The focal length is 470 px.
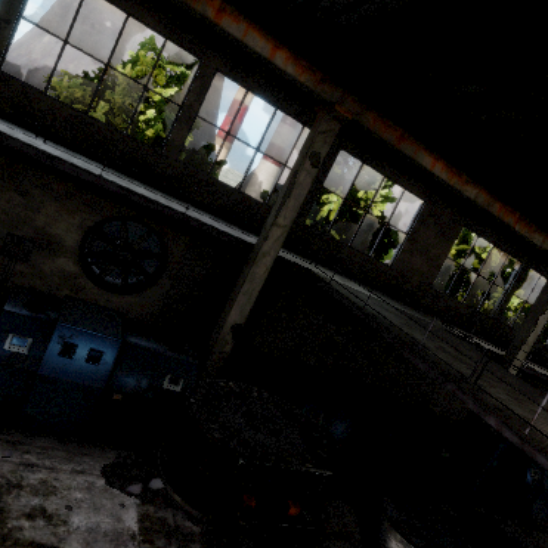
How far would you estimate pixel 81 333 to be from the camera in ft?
28.1

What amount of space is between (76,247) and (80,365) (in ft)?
18.5

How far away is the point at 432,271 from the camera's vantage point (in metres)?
16.8

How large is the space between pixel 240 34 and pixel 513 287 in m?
14.3

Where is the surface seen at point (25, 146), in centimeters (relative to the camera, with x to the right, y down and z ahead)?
(-472, -245, 1026)

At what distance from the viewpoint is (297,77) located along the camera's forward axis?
10655 mm

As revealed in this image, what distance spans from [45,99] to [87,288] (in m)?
4.71

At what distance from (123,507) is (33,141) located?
7.60 m

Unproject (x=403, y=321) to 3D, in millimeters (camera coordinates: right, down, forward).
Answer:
(3246, 1165, 11219)

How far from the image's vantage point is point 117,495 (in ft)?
25.4

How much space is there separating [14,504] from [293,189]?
7.88 meters

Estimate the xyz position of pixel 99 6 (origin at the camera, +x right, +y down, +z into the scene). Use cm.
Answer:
(-2276, -3609, 7071)

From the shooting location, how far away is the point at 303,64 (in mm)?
10611

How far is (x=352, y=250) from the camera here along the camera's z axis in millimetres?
15610

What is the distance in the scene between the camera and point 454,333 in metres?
14.8

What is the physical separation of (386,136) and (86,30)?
232 ft

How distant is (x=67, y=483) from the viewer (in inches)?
299

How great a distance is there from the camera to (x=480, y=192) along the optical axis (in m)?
12.9
